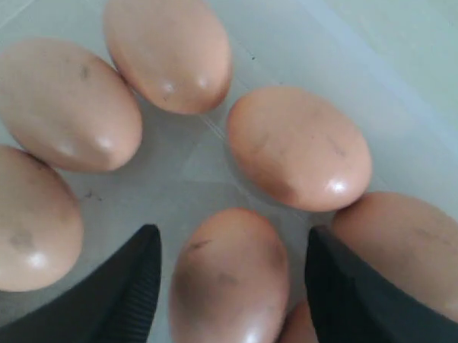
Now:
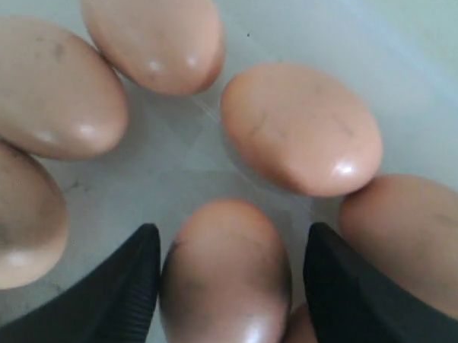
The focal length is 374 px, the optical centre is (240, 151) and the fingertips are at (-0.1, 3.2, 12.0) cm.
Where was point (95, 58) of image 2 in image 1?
[115, 79]
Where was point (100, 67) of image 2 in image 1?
[119, 87]
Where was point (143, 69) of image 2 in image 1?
[158, 90]
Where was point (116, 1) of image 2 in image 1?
[136, 28]
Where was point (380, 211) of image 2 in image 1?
[368, 224]
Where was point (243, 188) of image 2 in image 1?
[244, 201]
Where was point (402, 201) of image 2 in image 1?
[388, 216]
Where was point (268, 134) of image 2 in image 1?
[270, 152]
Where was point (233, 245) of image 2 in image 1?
[240, 249]
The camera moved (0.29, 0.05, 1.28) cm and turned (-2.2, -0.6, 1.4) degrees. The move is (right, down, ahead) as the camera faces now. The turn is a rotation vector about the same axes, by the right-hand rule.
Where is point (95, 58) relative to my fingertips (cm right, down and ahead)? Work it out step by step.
Match in image 1: (115, 79)
Lens distortion: small
Corrected for the turn = (115, 79) rotated by (2.2, 0.6, -1.4) degrees = (116, 67)
Disparity in x = 116 - 95 = 21 px
Pixels from centre = 116 - 240 = -124 px
Depth = (focal length * move right - pixels from centre * move ahead) / disparity = (374 * 0.29 - (-124) * 1.28) / 21 = (108.46 - (-158.72)) / 21 = 267.18 / 21 = 12.7 cm
Right of the camera = (x - centre x) * depth / focal length = (95 - 240) * 12.7 / 374 = -4.9 cm
Down from the camera = (y - centre y) * depth / focal length = (58 - 151) * 12.7 / 374 = -3.2 cm
From the fingertips = (right, down, depth) - fingertips = (-4.9, -3.2, 12.7) - (-0.1, 3.2, 12.0) = (-4.8, -6.4, 0.7) cm
Would the fingertips close on that exact spot? no
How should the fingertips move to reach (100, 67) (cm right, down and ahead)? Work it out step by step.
Match in image 1: (119, 87)
Lens distortion: small
Corrected for the turn = (119, 87) rotated by (2.2, 0.6, -1.4) degrees = (121, 75)
Disparity in x = 121 - 100 = 21 px
Pixels from centre = 121 - 240 = -119 px
Depth = (focal length * move right - pixels from centre * move ahead) / disparity = (374 * 0.29 - (-119) * 1.28) / 21 = (108.46 - (-152.32)) / 21 = 260.78 / 21 = 12.4 cm
Right of the camera = (x - centre x) * depth / focal length = (100 - 240) * 12.4 / 374 = -4.6 cm
Down from the camera = (y - centre y) * depth / focal length = (67 - 151) * 12.4 / 374 = -2.8 cm
From the fingertips = (right, down, depth) - fingertips = (-4.6, -2.8, 12.4) - (-0.1, 3.2, 12.0) = (-4.5, -6.0, 0.4) cm
Would the fingertips close on that exact spot? no
